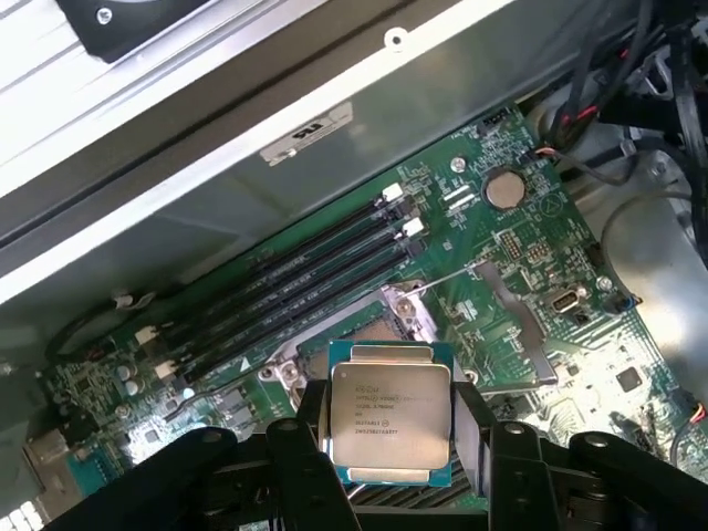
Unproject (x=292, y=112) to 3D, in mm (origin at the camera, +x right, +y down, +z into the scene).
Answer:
(-12, -32, 87)

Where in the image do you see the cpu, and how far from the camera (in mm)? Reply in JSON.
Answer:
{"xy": [389, 412], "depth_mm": 137}

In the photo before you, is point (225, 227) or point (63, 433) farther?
point (63, 433)

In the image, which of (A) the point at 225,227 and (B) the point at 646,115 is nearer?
(A) the point at 225,227

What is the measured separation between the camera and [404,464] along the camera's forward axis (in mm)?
135

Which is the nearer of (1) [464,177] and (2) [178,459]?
(2) [178,459]

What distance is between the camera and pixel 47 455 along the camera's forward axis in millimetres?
218

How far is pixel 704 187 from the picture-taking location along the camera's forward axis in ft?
0.609

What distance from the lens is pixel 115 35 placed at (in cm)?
25.7

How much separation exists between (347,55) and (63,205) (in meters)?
0.065

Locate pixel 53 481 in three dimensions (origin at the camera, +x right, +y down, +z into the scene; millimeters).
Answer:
(-151, 106, 217)

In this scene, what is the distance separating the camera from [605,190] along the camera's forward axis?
24.5 centimetres

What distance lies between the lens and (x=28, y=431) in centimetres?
19.8

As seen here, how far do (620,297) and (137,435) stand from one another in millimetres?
270

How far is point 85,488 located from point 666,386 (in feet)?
1.030

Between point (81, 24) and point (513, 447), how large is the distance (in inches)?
12.44

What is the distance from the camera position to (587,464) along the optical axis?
94mm

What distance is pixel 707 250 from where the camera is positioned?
187 millimetres
